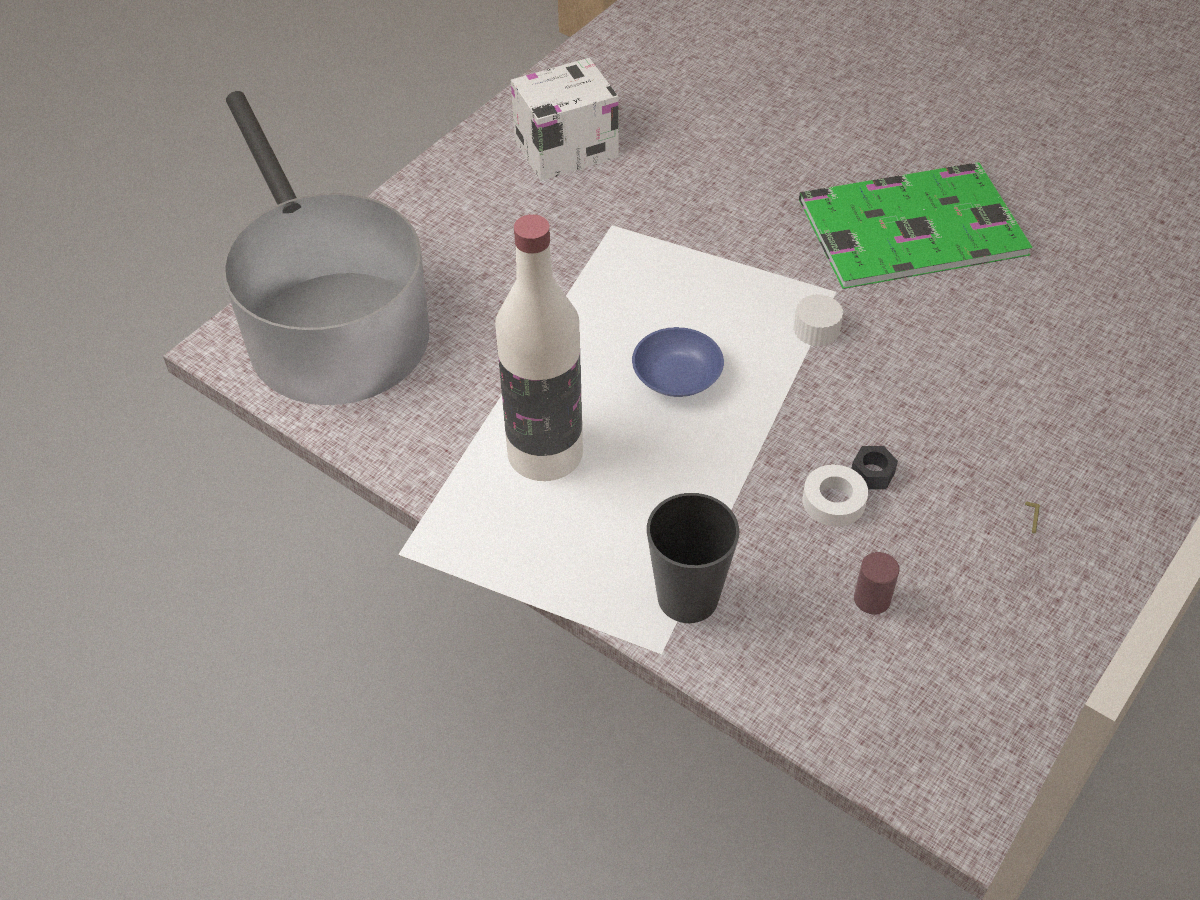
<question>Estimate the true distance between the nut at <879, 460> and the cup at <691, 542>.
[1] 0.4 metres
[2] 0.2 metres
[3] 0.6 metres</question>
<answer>[2]</answer>
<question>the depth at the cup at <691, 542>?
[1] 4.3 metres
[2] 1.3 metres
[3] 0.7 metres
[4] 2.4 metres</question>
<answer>[2]</answer>
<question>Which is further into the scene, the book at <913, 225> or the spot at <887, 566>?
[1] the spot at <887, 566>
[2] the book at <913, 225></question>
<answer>[2]</answer>
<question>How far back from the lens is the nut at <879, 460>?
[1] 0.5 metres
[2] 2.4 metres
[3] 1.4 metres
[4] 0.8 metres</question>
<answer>[3]</answer>
